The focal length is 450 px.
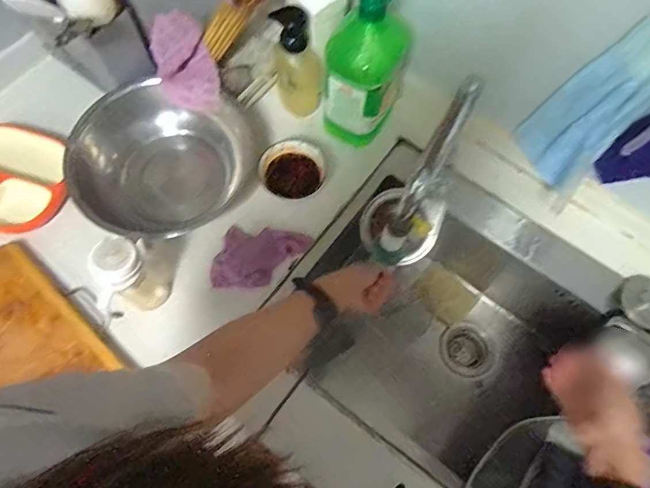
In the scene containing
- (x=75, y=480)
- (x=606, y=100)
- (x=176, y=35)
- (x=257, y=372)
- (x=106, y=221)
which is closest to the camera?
(x=75, y=480)

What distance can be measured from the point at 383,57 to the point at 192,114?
33.9 centimetres

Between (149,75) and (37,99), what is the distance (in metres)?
0.306

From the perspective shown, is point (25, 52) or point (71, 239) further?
point (25, 52)

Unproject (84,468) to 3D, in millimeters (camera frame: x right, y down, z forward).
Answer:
(-127, 118, 235)

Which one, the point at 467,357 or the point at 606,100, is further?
the point at 467,357

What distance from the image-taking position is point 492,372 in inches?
35.89

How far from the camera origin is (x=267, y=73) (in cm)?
83.0

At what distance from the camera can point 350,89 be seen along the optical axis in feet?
2.271

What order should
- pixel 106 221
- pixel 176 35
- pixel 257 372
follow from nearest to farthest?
1. pixel 257 372
2. pixel 176 35
3. pixel 106 221

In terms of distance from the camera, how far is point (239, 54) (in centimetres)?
84.3

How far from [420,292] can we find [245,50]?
586mm

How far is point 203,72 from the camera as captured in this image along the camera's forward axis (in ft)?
2.482

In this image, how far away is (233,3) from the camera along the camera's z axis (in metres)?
0.723

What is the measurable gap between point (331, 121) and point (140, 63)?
0.332 m

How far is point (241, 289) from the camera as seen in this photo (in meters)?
0.714

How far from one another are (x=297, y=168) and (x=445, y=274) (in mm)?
378

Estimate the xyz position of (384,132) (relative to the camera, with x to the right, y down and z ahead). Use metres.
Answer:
(0.109, -0.205, 0.819)

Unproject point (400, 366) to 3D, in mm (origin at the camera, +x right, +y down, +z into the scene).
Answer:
(157, 256, 933)

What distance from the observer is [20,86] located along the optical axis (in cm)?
87.4

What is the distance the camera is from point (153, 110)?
0.787m

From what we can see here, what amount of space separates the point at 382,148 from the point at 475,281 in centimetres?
34.2

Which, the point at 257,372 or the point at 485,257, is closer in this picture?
the point at 257,372
